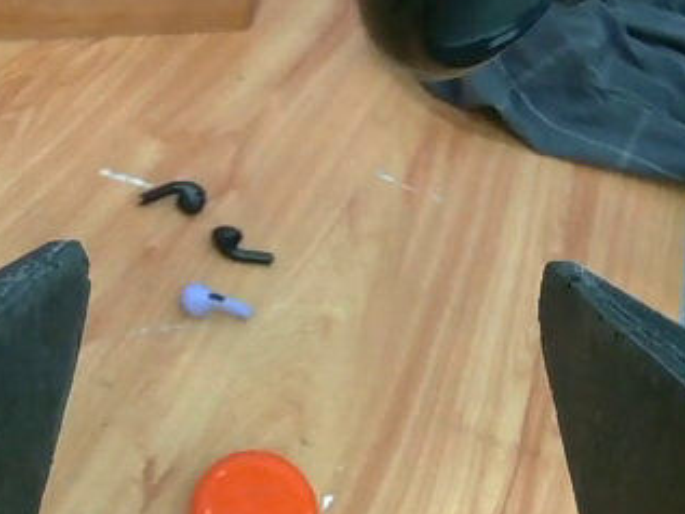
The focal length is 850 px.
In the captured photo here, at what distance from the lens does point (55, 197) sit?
0.41 meters

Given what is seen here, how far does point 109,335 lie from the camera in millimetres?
371

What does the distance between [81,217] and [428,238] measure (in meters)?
0.18

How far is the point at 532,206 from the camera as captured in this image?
49.5 centimetres

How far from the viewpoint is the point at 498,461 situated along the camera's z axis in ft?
1.27

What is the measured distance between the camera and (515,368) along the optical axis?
1.379 ft

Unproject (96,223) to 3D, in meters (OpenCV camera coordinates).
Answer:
(-0.119, -0.016, 0.404)

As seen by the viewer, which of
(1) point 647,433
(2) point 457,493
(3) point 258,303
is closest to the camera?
(1) point 647,433

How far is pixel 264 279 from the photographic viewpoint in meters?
0.41

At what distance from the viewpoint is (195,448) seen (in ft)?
1.15

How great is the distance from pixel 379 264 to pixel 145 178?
5.03 inches

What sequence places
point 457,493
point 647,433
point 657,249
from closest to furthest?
point 647,433 → point 457,493 → point 657,249

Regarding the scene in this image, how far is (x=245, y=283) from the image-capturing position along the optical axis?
0.41 metres

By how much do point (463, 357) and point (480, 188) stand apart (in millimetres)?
118

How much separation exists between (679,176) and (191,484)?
358 millimetres

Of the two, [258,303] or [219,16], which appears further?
[219,16]

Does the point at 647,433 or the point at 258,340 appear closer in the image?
the point at 647,433

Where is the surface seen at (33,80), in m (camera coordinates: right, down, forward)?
(-0.170, -0.096, 0.449)

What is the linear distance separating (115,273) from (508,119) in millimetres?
258

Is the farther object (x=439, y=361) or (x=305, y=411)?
(x=439, y=361)

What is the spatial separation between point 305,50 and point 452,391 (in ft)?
0.80

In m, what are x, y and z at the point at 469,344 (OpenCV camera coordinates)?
(0.062, 0.042, 0.421)

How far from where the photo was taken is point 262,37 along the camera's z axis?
525 millimetres
